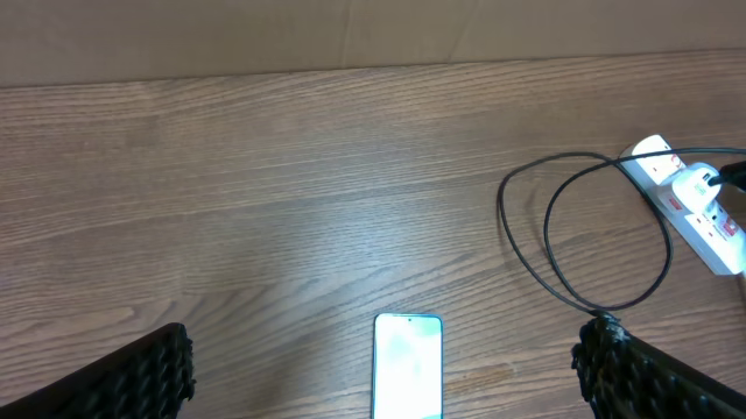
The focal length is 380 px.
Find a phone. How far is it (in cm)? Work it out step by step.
Pixel: (408, 342)
Opposite edges: (373, 366), (441, 366)
Size in pixels = 441 - 373 = 68 px
Actual size ≈ 7.4 cm
Depth = focal length * actual size / size in pixels = 380 * 7.4 / 68 = 41.4 cm
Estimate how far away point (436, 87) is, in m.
0.50
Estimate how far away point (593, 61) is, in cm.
56.3
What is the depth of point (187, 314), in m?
0.39
